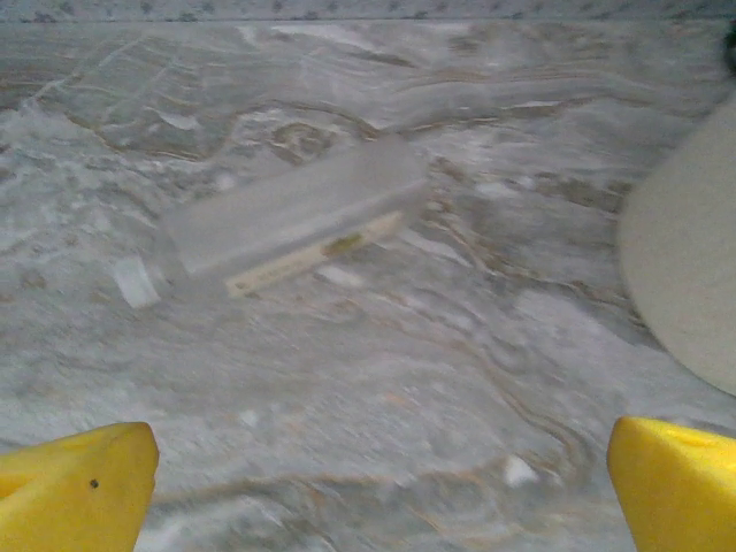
Suppose a hand presses on the camera-view right side of the white printed label seen at (307, 258) and shoves it sideways; will the white printed label seen at (307, 258) go toward the gripper or away from the gripper?
=> Away from the gripper
If you push the white printed label seen at (307, 258) sideways from its left side, as seen from the camera, does it move toward the gripper or away from the gripper?
=> Toward the gripper
To spot the bottle seen at (238, 240) near the end of an edge-to-edge sweep of the photo, should the sweep begin at the left or right edge?
=> Right
